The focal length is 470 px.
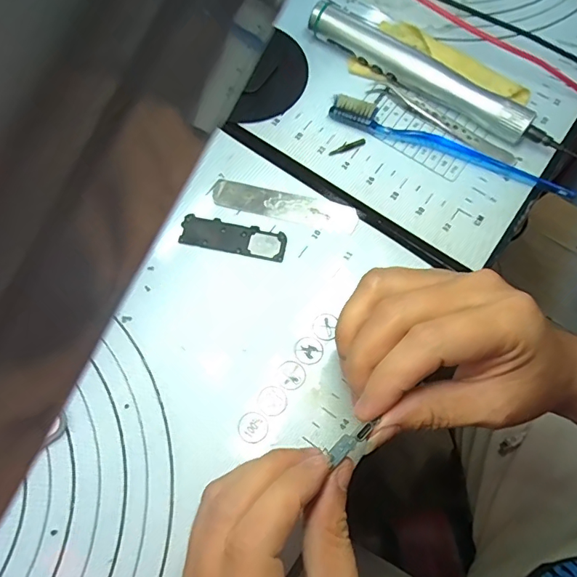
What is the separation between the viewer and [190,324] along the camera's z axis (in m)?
0.28

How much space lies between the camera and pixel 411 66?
32.6 centimetres

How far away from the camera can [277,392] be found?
26.9 cm

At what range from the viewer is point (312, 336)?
280mm

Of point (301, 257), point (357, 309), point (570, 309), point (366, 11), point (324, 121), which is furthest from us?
point (570, 309)

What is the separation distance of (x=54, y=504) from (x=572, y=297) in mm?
1134

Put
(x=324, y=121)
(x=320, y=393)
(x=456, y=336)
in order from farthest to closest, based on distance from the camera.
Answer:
(x=324, y=121) > (x=320, y=393) > (x=456, y=336)

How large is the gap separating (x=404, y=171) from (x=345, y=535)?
226mm

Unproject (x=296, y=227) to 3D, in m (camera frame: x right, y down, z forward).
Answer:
(0.005, -0.040, 0.303)

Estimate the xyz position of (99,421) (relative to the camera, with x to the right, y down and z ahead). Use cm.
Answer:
(-10.6, 7.4, 26.2)

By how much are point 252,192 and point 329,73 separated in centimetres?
11.4

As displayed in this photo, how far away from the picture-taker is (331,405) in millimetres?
268

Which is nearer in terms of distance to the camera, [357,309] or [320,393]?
[357,309]

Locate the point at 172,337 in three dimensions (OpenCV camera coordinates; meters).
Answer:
(-0.069, 0.029, 0.277)

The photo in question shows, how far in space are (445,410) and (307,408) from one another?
82 mm

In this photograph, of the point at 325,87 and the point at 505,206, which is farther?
the point at 325,87

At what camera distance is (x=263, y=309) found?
286mm

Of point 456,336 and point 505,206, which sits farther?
point 505,206

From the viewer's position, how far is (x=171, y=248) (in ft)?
0.97

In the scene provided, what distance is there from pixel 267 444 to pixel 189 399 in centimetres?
5.1

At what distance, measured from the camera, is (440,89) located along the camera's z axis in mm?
324

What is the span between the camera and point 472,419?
21.5 centimetres

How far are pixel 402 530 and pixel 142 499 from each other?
0.39 meters
